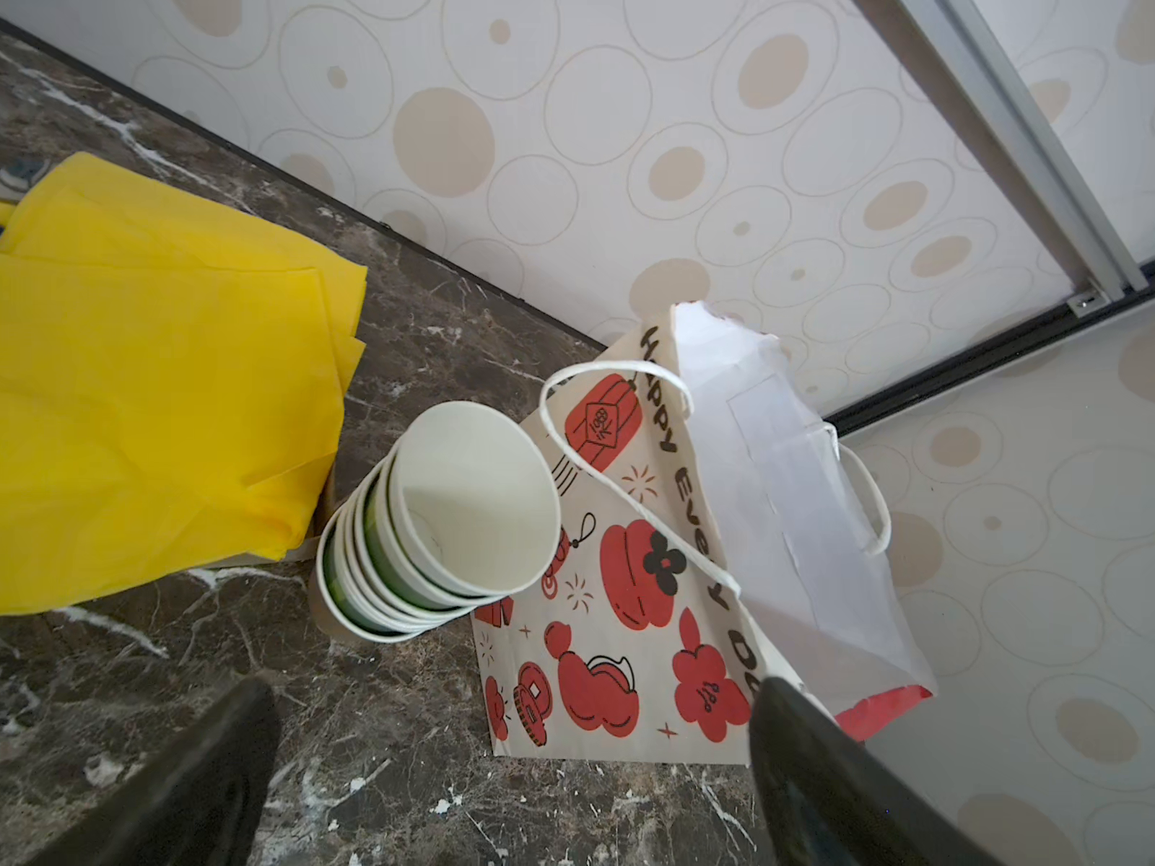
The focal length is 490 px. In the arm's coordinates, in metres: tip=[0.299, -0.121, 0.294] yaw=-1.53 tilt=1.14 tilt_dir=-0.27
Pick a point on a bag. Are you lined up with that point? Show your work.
Bag: pixel (630, 654)
Where the gripper would land, going straight down: (254, 752)
Offset right in the picture ≈ 0.157 m
Offset up in the picture ≈ 0.042 m
Picture right, in the arm's axes = (cos(yaw), sin(yaw)) = (cos(-1.53), sin(-1.53)) = (0.041, -0.999)
Picture up, in the arm's axes = (-sin(yaw), cos(yaw)) = (0.999, 0.041)
Move = offset right · picture right + offset up · picture up = 0.157 · (0.041, -0.999) + 0.042 · (0.999, 0.041) = (0.048, -0.155) m
Target = tip + move = (0.299, -0.121) + (0.048, -0.155) = (0.347, -0.276) m
Distance to move = √(0.048² + (-0.155)²) = 0.162 m
Lined up (within 0.02 m)? 0.162 ≥ 0.02, so no
